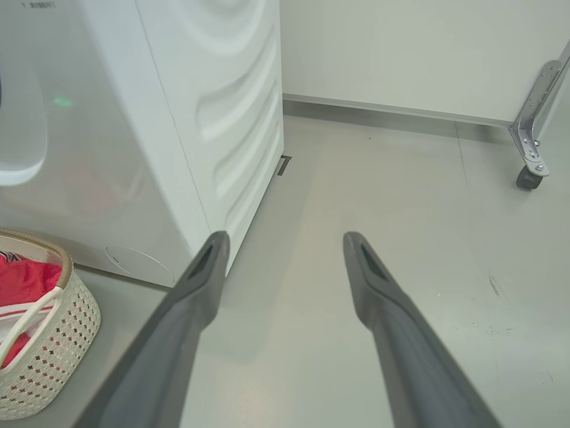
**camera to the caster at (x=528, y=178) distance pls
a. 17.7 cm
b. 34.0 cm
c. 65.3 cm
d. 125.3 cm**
c

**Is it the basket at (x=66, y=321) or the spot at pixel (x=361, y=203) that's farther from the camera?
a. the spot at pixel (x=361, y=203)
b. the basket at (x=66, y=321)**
a

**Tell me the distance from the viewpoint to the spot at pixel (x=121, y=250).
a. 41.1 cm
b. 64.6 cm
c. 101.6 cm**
a

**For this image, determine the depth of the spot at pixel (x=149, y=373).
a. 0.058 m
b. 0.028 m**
a

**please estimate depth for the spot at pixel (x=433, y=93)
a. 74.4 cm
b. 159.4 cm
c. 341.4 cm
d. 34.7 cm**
a

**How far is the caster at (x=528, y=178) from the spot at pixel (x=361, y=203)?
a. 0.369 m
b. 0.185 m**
a

